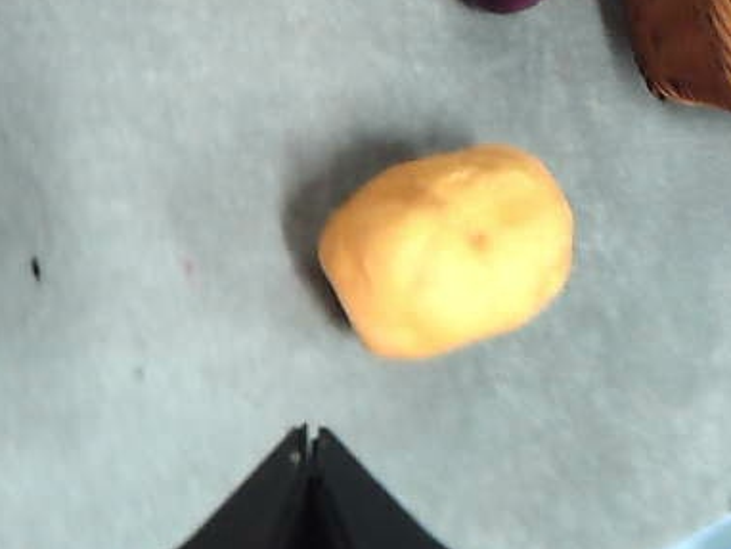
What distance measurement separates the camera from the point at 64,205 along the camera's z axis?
0.224 m

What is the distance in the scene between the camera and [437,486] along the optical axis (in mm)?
292

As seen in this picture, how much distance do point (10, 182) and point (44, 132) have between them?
0.65 inches

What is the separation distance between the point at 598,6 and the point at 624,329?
13.7cm

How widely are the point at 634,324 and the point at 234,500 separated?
29.3cm

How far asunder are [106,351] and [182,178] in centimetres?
5.4

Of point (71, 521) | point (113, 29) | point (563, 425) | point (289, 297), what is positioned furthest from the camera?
point (563, 425)

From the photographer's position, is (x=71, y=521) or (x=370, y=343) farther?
(x=370, y=343)

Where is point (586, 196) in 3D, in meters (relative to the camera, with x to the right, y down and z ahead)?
(0.089, -0.032, 0.359)

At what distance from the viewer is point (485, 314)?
246 mm

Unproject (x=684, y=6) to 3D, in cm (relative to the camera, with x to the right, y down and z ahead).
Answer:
(12.5, -10.6, 35.5)

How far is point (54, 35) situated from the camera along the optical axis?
22.8 centimetres

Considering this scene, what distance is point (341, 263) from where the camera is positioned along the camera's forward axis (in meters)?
0.243

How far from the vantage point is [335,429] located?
27.0 cm

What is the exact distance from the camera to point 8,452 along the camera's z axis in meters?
0.208

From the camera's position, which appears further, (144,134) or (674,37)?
(674,37)

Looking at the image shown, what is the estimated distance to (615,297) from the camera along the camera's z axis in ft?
1.191

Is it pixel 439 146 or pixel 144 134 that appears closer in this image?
pixel 144 134

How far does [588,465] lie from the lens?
0.341 meters

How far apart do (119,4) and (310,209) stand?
82 mm

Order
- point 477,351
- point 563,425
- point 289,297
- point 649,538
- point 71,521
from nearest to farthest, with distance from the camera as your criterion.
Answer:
1. point 71,521
2. point 289,297
3. point 477,351
4. point 563,425
5. point 649,538

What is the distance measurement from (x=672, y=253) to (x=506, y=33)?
4.97 inches

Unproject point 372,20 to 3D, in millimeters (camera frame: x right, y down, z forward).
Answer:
(2, -87, 298)
